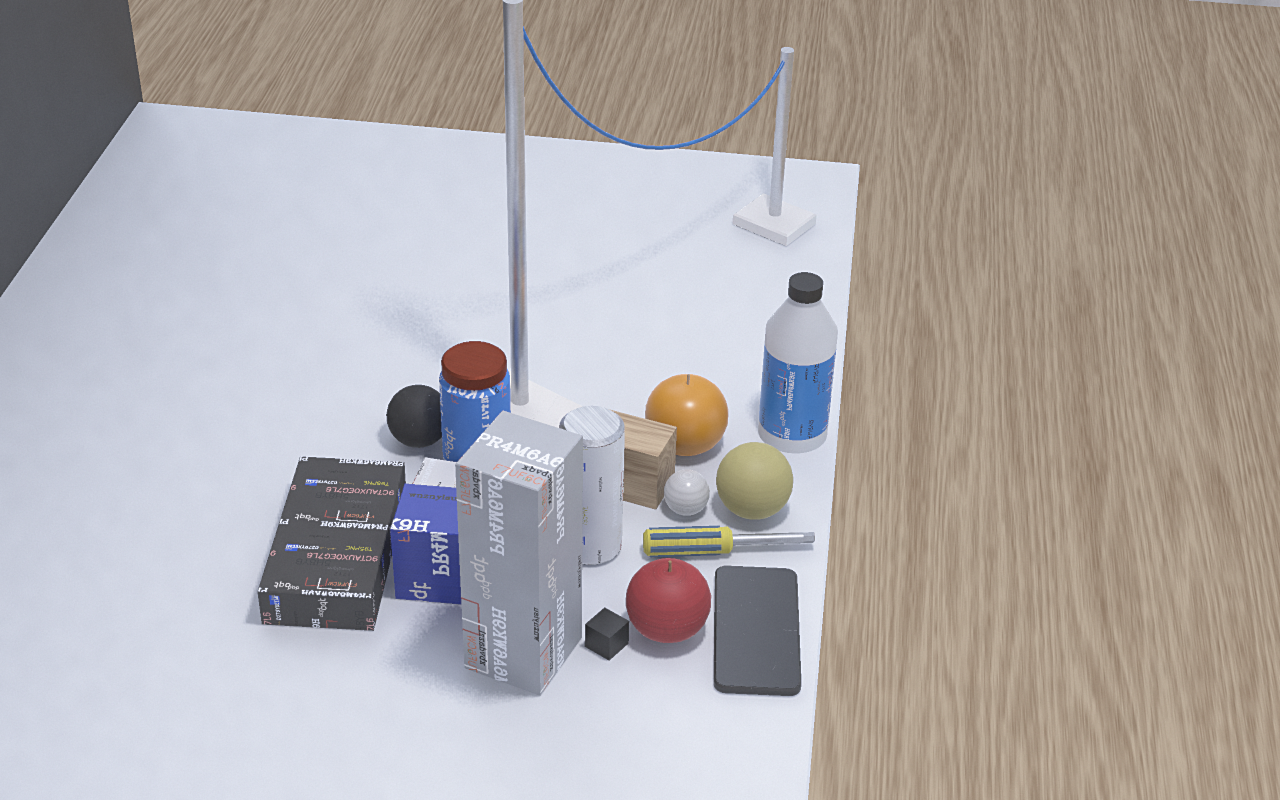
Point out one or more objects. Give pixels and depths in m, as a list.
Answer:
- bottle (798, 369): 1.681 m
- box (520, 550): 1.408 m

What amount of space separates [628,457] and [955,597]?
133.1 centimetres

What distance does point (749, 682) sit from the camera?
58.93 inches

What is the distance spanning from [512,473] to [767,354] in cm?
38.8

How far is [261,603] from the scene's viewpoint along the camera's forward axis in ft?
5.03

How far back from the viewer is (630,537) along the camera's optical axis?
1.64 meters

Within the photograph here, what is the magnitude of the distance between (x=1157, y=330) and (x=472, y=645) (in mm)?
2231

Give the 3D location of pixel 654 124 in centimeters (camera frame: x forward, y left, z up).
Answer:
(398.7, -3.0, 57.2)

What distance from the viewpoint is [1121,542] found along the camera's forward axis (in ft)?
9.76

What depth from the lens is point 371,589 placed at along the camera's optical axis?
1528mm

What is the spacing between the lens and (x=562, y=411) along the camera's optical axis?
1.75 metres

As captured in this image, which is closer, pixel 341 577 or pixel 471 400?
pixel 341 577

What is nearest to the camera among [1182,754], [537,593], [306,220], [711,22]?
[537,593]

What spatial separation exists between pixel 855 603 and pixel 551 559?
1.48 m

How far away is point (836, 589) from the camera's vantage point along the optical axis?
9.428ft

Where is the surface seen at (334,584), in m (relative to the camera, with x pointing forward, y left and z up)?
(1.532, 0.244, -0.147)

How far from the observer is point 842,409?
3.23 m

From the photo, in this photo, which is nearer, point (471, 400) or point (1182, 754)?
point (471, 400)
